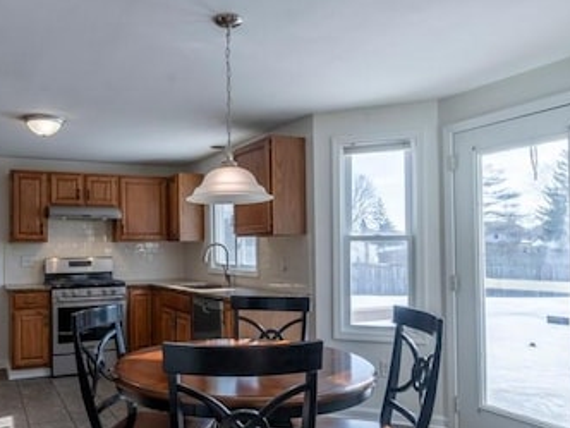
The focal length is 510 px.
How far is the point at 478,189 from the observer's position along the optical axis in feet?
12.2

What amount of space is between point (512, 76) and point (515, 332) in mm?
1592

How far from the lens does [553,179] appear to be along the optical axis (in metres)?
3.34

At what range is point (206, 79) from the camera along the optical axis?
3.29 m

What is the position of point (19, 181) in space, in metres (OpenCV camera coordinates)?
(-2.83, -0.36, 5.12)

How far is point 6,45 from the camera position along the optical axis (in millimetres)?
2555

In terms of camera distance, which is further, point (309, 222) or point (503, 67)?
point (309, 222)

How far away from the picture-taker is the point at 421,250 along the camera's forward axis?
3.92 meters

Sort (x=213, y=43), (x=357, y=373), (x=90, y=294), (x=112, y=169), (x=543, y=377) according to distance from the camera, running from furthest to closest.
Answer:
(x=112, y=169), (x=90, y=294), (x=543, y=377), (x=213, y=43), (x=357, y=373)

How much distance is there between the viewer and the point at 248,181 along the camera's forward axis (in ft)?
8.48

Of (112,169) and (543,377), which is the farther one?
(112,169)

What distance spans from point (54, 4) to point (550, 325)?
3.21 metres

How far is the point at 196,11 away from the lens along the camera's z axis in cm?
237

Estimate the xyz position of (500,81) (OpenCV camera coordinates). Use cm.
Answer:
(132, -82, 363)

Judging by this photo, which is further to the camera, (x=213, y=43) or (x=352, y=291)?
(x=352, y=291)

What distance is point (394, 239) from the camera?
13.2 feet

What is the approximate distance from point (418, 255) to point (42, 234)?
3798mm

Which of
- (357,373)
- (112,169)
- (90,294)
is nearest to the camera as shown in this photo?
(357,373)

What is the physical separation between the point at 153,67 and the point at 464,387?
2.95 meters

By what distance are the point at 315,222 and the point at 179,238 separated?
7.33 feet

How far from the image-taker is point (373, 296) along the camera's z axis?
4052 mm

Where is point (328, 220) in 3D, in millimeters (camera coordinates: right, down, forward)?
(311, 64, 4146)

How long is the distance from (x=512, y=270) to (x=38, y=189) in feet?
14.6
